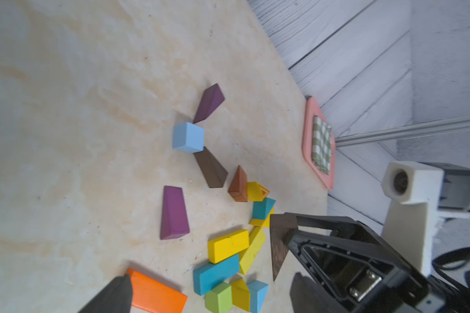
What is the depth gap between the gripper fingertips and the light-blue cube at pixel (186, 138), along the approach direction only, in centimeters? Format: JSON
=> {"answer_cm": 17.7}
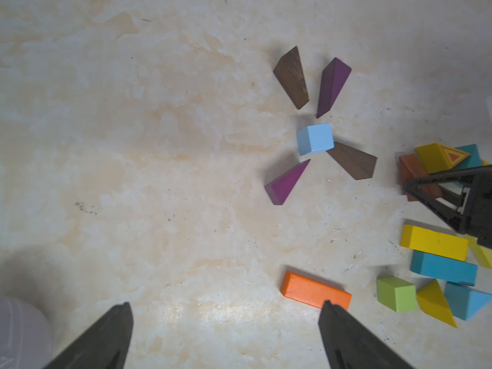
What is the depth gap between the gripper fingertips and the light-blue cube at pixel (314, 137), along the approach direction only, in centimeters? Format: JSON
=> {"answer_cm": 19.2}
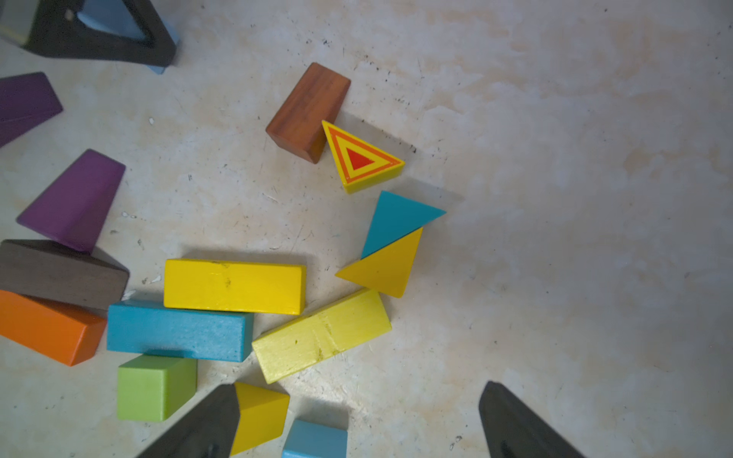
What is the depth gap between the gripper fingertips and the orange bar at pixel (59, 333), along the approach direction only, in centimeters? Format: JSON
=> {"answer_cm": 6.2}
